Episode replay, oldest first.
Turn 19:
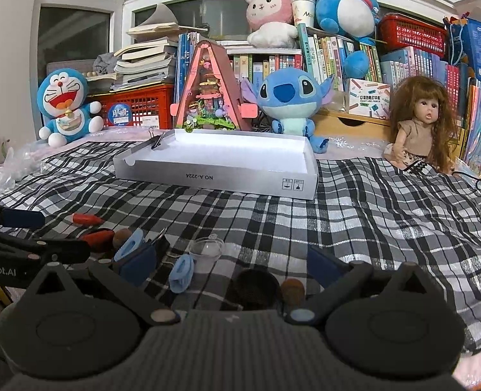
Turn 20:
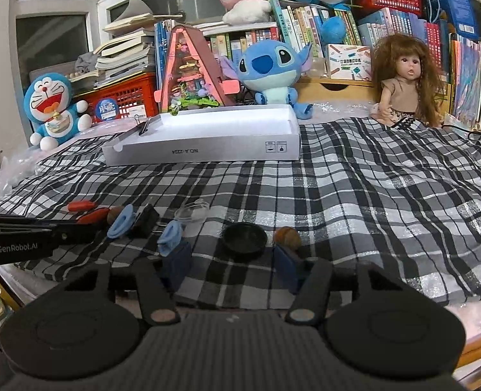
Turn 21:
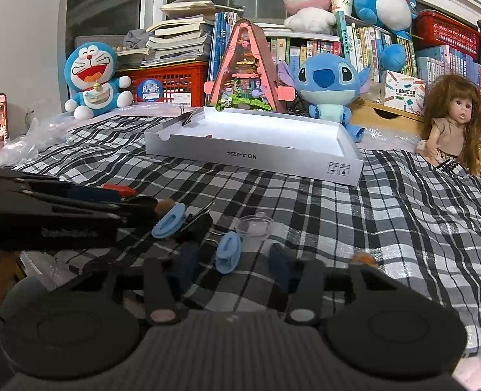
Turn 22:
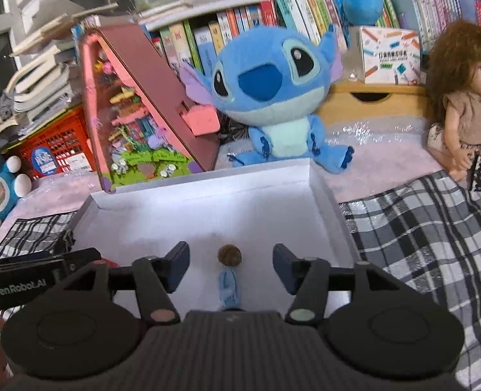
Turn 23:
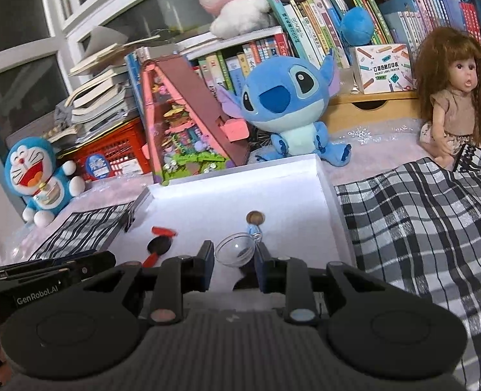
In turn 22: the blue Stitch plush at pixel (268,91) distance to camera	23.2 centimeters
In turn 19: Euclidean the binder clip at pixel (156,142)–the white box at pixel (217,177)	21.5 centimeters
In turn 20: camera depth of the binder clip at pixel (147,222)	19.8 centimeters
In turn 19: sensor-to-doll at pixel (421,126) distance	41.9 centimeters
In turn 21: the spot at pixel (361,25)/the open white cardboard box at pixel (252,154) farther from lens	the spot at pixel (361,25)
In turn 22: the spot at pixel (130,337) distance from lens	4.5 centimeters
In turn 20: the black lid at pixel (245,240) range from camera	17.7 centimeters
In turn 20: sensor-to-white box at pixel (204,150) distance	30.8 centimeters
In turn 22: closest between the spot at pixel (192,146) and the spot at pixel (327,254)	the spot at pixel (327,254)
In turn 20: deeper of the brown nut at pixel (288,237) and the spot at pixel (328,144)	the spot at pixel (328,144)
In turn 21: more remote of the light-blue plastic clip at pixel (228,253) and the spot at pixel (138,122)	the spot at pixel (138,122)
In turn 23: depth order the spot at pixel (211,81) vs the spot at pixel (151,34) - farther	the spot at pixel (151,34)
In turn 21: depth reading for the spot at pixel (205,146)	30.3 centimeters
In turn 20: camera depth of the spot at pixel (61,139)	58.1 centimeters
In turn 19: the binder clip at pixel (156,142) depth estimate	44.8 centimeters
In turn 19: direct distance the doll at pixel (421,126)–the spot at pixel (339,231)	41.2 centimeters
